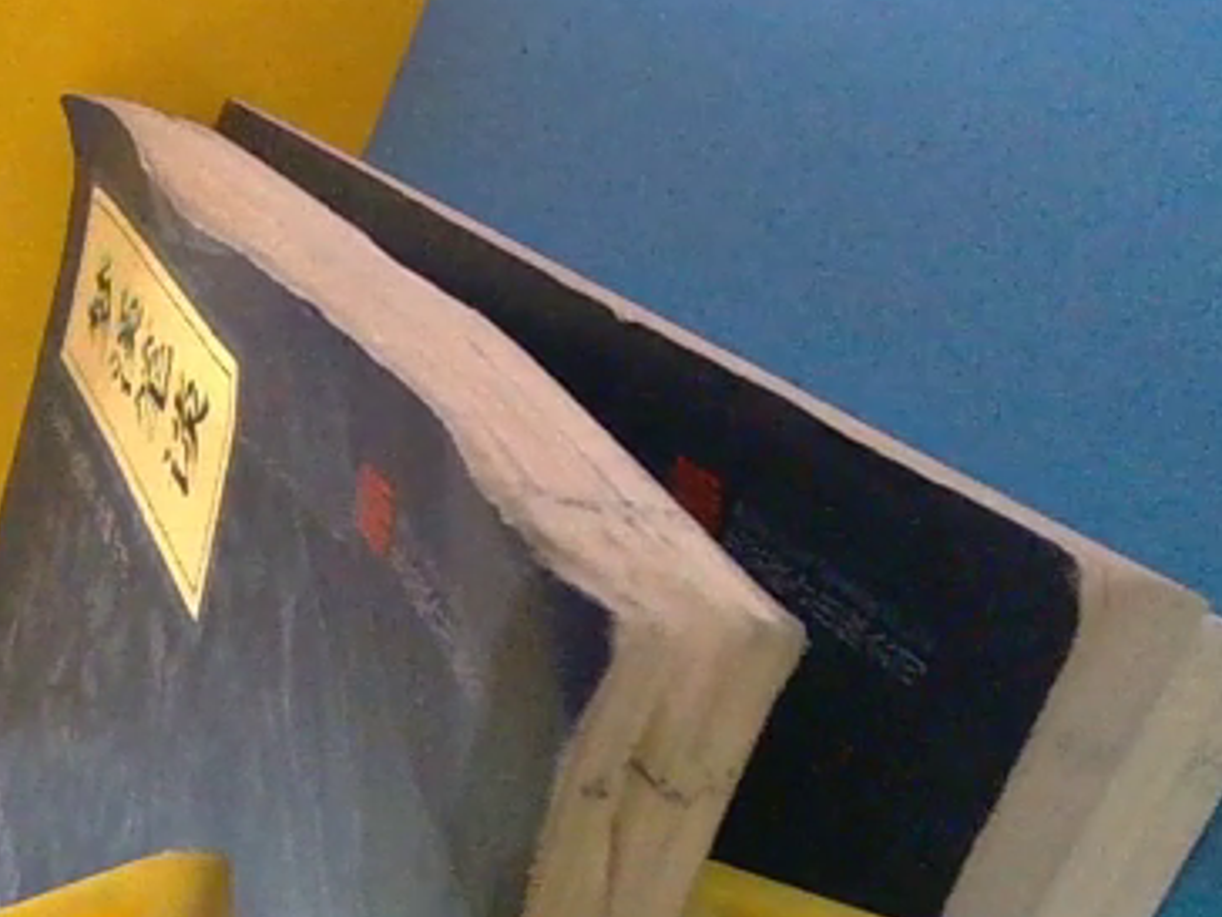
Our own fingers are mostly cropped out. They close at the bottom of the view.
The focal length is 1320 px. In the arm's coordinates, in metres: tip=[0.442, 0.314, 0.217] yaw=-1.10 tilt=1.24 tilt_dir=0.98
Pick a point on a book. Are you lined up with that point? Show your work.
Book: at (310, 633)
Where the gripper would land, going straight down: (428, 912)
Gap right in the image ~ 0.000 m
Gap up in the image ~ 0.019 m
Image right, in the arm's axes = (cos(yaw), sin(yaw)) = (cos(-1.10), sin(-1.10)) = (0.454, -0.891)
Image up, in the arm's axes = (-sin(yaw), cos(yaw)) = (0.891, 0.454)
Move = gap right * image right + gap up * image up = 0.000 * (0.454, -0.891) + 0.019 * (0.891, 0.454) = (0.017, 0.009) m
Target = tip + move = (0.442, 0.314) + (0.017, 0.009) = (0.459, 0.323) m
Length of the move = sqrt(0.017**2 + 0.009**2) = 0.019 m
Lined up (within 0.02 m)? 0.019 < 0.02, so yes
